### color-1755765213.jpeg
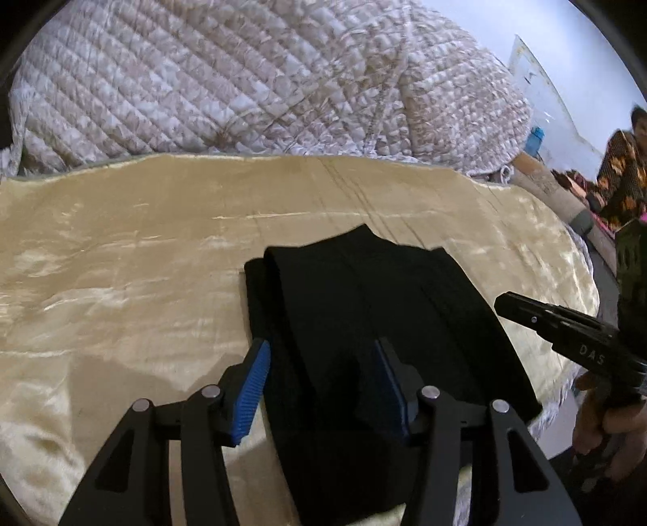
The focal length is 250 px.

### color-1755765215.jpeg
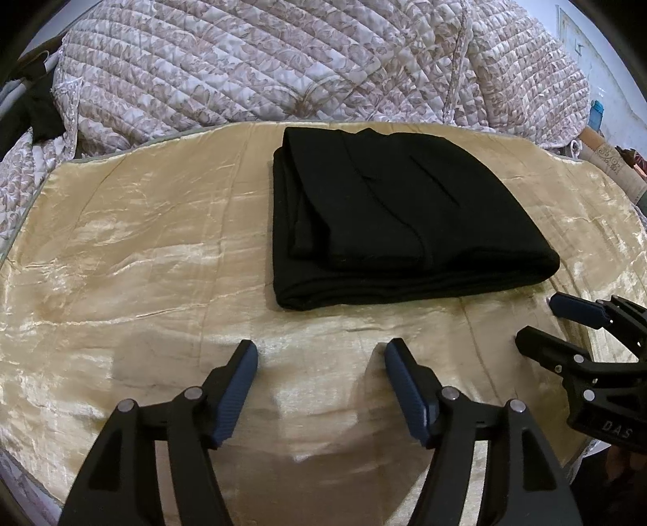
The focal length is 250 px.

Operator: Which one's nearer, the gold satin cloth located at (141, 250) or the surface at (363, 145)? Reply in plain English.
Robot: The gold satin cloth located at (141, 250), by the look of it.
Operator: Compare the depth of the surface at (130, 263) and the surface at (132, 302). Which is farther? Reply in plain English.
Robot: Looks like the surface at (130, 263).
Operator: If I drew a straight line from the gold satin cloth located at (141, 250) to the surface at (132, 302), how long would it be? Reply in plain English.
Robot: Roughly 0.050 m.
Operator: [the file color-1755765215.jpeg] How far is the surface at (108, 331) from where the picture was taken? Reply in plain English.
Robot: 0.122 m, roughly.
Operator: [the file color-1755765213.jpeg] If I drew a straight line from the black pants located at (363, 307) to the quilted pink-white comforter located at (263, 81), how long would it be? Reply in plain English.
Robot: That's roughly 0.385 m.
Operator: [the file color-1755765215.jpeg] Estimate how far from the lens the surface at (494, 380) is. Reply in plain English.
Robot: Approximately 0.102 m.
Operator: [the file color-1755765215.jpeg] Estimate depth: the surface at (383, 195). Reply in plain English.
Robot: Somewhere near 0.157 m.
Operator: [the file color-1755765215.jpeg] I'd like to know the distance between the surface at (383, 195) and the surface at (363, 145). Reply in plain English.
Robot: About 0.077 m apart.
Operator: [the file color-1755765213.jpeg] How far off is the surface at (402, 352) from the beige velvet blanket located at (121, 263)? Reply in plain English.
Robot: It's about 0.239 m.
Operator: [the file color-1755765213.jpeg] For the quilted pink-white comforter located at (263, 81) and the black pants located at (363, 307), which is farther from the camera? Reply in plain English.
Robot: That would be the quilted pink-white comforter.
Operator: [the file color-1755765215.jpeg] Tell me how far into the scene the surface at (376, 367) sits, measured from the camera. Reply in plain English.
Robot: I'd say 0.112 m.
